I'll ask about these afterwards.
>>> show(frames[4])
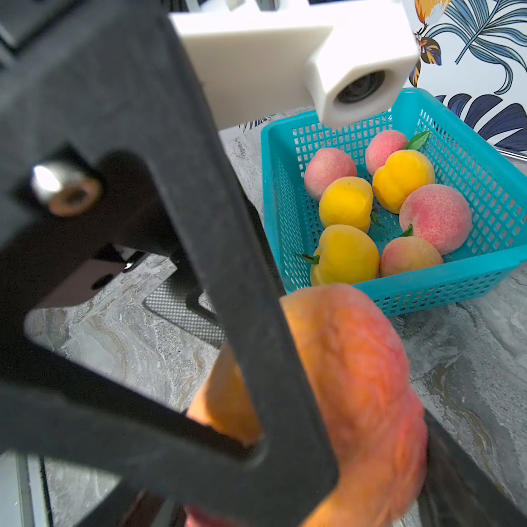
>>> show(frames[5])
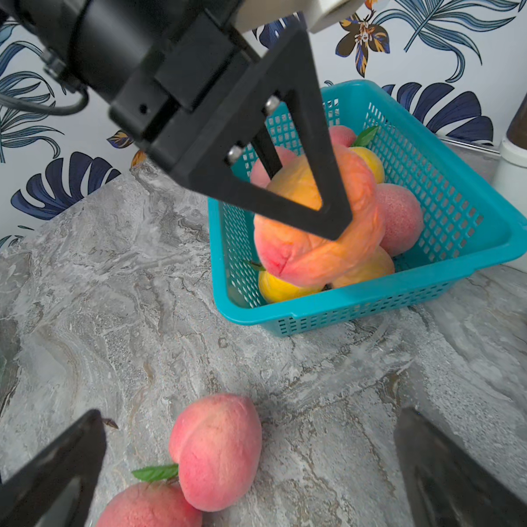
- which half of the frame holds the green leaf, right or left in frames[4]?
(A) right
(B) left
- A
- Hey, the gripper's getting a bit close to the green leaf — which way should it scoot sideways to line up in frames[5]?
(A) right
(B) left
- B
